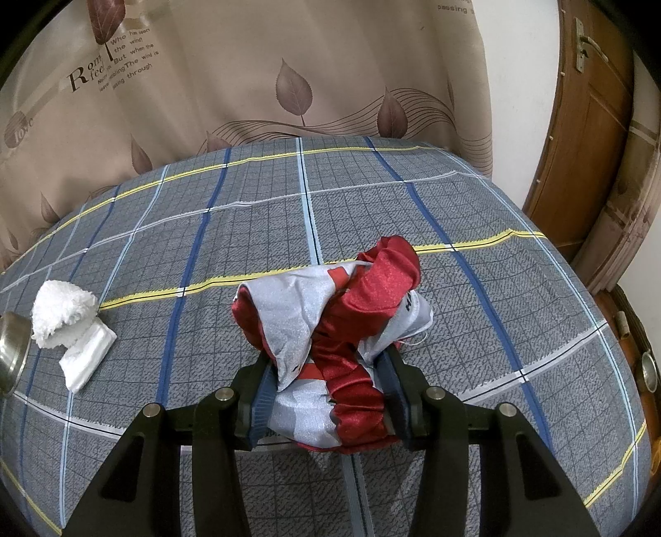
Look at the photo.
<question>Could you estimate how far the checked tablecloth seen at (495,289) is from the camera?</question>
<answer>Approx. 15.0cm</answer>
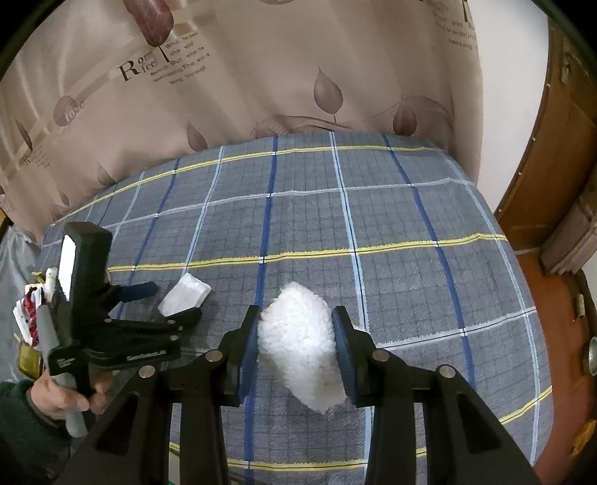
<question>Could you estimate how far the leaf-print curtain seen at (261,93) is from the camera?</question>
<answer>Approx. 33.1cm</answer>
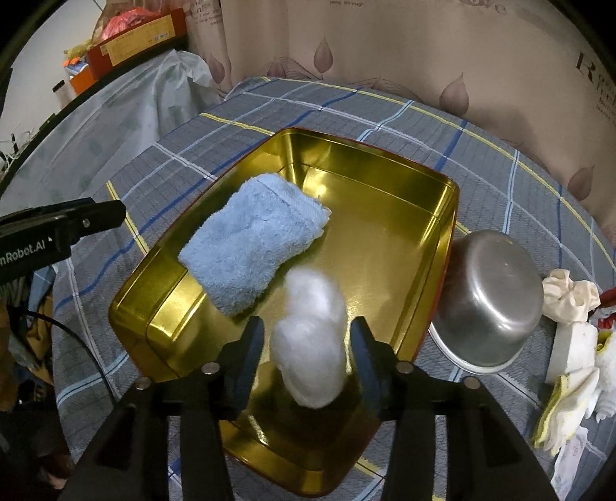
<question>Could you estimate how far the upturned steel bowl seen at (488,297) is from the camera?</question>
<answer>Approx. 11.9cm</answer>
